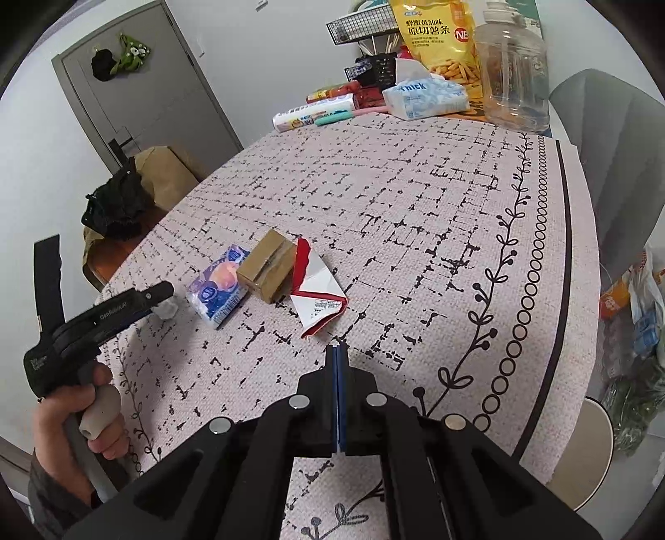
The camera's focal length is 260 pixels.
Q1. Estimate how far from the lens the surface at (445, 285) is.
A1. The surface at (445, 285) sits 159 millimetres from the camera.

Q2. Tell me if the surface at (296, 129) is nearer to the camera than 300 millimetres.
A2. nope

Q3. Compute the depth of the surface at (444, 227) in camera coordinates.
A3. The distance between the lens and the surface at (444, 227) is 190 millimetres.

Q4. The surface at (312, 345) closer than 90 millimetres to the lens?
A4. nope

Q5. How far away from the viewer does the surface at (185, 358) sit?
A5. The z-distance from the camera to the surface at (185, 358) is 191 millimetres.

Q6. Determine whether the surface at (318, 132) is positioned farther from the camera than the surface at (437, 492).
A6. yep

